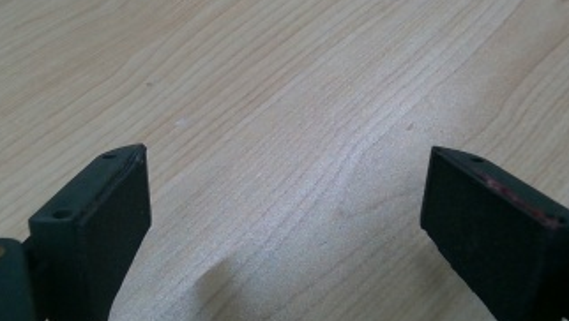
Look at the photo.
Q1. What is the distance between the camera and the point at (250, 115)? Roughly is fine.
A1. Looks like 0.15 meters.

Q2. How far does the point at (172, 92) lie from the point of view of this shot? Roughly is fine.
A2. Roughly 0.15 meters from the viewpoint.

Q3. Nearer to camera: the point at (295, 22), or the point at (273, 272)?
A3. The point at (273, 272) is closest.

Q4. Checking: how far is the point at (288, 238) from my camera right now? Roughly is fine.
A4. Somewhere near 0.13 meters.

